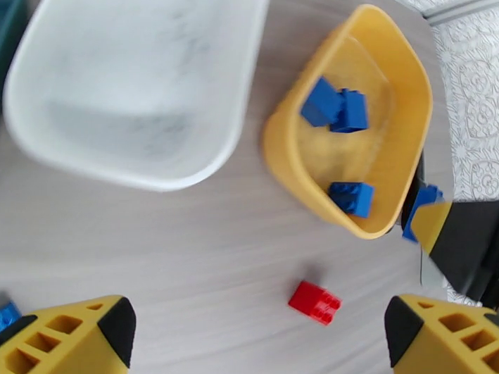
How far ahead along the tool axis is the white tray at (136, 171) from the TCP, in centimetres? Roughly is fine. 9 cm
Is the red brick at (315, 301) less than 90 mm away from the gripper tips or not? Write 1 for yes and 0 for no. 0
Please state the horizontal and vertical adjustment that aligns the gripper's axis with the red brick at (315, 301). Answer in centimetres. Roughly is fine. 6 cm to the right, then 14 cm down
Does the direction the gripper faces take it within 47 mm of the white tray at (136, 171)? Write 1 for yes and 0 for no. 0
